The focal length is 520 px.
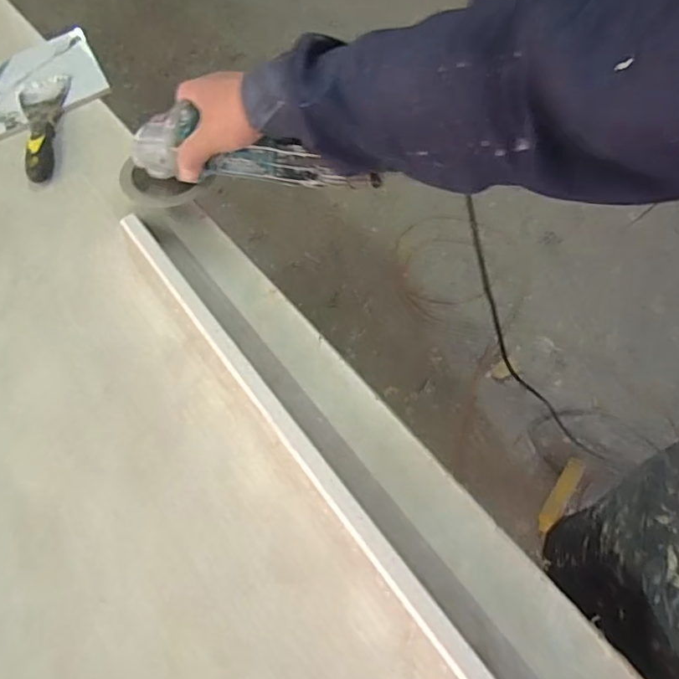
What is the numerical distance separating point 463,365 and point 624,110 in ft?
4.026

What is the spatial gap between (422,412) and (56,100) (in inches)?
41.72

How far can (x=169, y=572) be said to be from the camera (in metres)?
0.429

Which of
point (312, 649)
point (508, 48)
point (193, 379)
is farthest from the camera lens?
point (193, 379)

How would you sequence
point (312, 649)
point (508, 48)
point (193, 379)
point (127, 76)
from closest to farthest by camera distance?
point (508, 48) < point (312, 649) < point (193, 379) < point (127, 76)

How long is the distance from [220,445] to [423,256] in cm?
129.0

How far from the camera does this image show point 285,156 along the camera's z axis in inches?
19.32

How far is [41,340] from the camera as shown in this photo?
53.5 centimetres

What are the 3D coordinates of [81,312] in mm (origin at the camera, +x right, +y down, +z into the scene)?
(-275, -29, 546)

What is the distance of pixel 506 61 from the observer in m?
0.307

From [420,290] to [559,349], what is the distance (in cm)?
41.9

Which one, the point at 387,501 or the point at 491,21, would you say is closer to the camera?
the point at 491,21

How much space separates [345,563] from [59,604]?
0.232m

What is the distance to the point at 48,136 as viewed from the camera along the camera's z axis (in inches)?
26.05

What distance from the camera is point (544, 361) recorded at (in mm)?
1485

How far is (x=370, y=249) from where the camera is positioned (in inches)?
66.69

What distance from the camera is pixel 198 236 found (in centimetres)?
57.7

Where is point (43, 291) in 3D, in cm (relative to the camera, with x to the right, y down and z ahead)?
(-32.4, -5.3, 55.9)

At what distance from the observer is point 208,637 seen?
0.405 m

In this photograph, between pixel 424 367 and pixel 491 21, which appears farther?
pixel 424 367

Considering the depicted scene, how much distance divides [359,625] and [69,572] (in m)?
0.241

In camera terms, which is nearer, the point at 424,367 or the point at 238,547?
the point at 238,547

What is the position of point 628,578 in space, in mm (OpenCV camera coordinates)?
(306, 252, 590)
